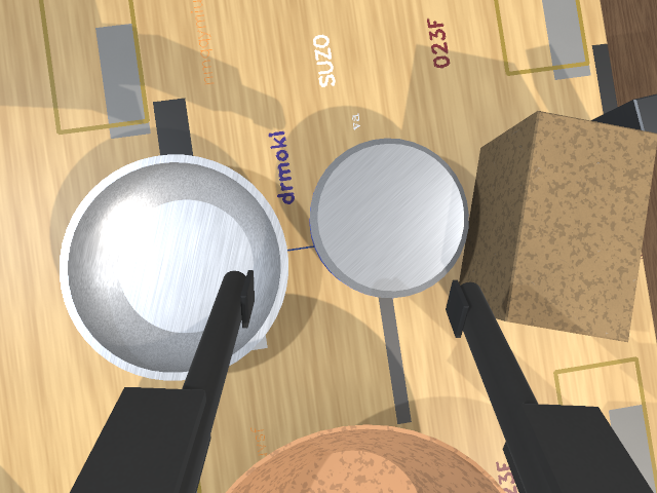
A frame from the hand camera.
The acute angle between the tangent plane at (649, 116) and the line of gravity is 90 degrees.
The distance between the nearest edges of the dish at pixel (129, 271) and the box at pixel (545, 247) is 4.0 inches.
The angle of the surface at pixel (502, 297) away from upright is 0 degrees.
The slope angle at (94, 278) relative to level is 43 degrees.
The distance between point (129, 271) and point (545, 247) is 8.7 inches.
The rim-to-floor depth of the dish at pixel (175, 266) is 0.8 inches.
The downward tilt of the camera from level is 87 degrees.
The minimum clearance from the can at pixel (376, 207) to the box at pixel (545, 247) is 0.4 inches.
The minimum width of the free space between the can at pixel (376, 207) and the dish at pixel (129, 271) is 0.6 inches.
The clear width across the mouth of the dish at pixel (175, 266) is 4.4 inches.
